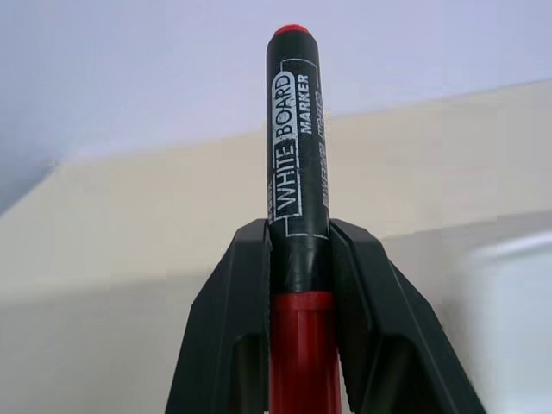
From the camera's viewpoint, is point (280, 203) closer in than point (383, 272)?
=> No.
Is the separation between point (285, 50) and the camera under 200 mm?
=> Yes.
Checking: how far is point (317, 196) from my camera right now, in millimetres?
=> Approx. 90 mm.
